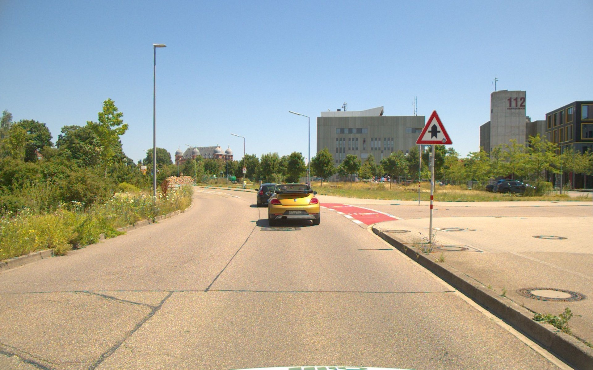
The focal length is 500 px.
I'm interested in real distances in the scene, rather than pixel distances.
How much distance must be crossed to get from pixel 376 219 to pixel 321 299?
13.1m

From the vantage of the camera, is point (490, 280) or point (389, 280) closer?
point (490, 280)

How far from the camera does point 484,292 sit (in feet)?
21.3

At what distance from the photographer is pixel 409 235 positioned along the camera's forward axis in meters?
12.3

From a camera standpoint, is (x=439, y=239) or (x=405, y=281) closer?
(x=405, y=281)

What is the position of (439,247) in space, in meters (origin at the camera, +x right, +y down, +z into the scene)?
(2.89, 1.31, 10.39)

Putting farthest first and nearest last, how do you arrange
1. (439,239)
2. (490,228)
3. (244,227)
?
(244,227) > (490,228) > (439,239)

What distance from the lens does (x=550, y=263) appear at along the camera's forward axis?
8.18 m

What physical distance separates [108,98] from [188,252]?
18202 millimetres

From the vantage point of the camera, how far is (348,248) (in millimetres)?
11108

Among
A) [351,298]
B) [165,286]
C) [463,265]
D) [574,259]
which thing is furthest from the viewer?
[574,259]

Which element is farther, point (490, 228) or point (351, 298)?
point (490, 228)

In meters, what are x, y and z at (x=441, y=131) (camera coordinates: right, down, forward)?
(3.13, -1.07, 11.12)

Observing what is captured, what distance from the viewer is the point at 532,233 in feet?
41.6

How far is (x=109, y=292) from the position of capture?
677 cm

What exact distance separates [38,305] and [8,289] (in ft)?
4.66

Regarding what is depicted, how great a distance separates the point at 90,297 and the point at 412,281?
4.53 metres

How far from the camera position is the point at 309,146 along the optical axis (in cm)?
5687

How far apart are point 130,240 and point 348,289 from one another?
8098 millimetres

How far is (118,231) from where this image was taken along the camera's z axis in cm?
1479

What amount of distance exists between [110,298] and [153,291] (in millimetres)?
561

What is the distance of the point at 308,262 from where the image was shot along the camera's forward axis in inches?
366

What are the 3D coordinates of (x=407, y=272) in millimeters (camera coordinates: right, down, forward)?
(1765, 1434, 8303)
